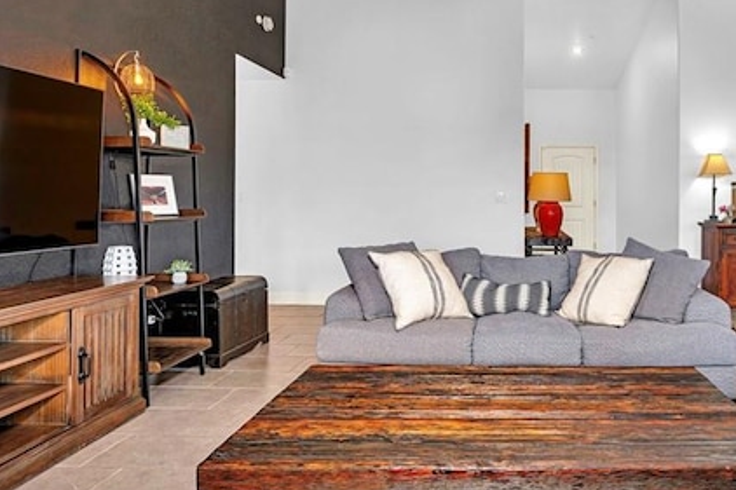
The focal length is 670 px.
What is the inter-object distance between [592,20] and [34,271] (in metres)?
6.70

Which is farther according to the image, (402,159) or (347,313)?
(402,159)

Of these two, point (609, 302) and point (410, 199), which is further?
point (410, 199)

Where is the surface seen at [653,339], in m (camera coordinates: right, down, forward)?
(1.41, 0.47, 3.17)

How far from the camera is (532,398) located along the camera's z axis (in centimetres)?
221

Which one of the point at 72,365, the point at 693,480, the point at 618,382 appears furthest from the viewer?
the point at 72,365

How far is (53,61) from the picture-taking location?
3.64 m

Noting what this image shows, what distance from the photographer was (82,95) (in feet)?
11.1

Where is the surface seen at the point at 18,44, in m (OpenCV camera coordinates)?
(-1.66, -0.96, 3.40)

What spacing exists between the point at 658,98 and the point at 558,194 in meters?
2.06

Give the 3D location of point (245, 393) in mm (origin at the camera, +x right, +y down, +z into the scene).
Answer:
(-678, 832, 3863)

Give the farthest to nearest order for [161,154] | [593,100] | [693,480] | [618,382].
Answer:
[593,100], [161,154], [618,382], [693,480]

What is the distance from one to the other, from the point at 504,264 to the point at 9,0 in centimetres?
285

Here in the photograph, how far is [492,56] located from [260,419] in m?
5.21

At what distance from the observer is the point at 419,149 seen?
6626mm

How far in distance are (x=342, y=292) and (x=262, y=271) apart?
335cm

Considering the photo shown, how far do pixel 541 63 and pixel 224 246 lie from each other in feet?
19.5

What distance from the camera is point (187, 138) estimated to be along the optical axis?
4.43m

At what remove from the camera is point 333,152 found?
6.76 m

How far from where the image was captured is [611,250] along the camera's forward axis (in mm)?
10443

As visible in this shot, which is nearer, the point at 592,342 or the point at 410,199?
the point at 592,342

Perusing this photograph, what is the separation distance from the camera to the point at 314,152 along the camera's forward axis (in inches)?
267

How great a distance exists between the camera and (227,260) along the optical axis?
574cm
